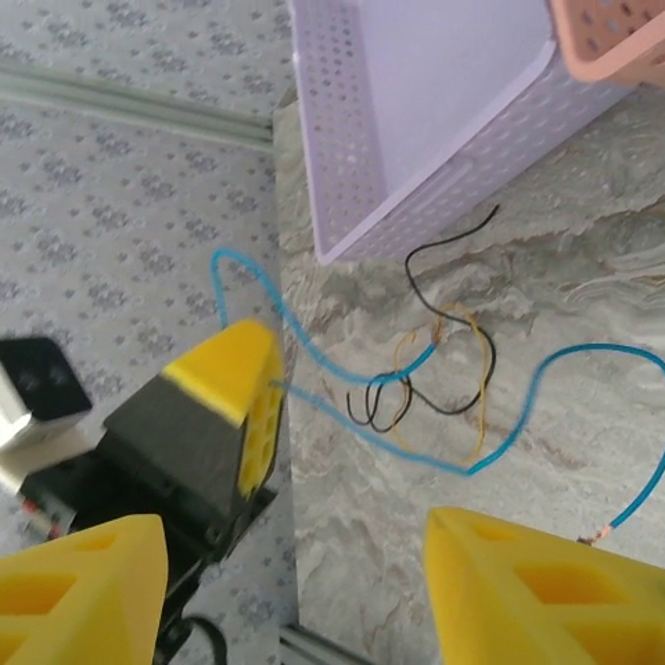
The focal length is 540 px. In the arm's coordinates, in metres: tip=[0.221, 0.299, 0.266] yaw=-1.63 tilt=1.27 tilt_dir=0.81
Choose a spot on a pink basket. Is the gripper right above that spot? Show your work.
Pink basket: at (661, 42)
Where the gripper would land: right of the image
Error right in the image ≈ -0.019 m
Error up in the image ≈ 0.168 m
Image right, in the arm's axes = (cos(yaw), sin(yaw)) = (cos(-1.63), sin(-1.63)) = (-0.059, -0.998)
Image up, in the arm's axes = (-sin(yaw), cos(yaw)) = (0.998, -0.059)
Move = error right × image right + error up × image up = -0.019 × (-0.059, -0.998) + 0.168 × (0.998, -0.059) = (0.169, 0.009) m
Goal = tip + move = (0.221, 0.299) + (0.169, 0.009) = (0.390, 0.308) m
Length of the move = √(0.169² + 0.009²) = 0.169 m
Lined up (within 0.02 m)? 0.169 ≥ 0.02, so no
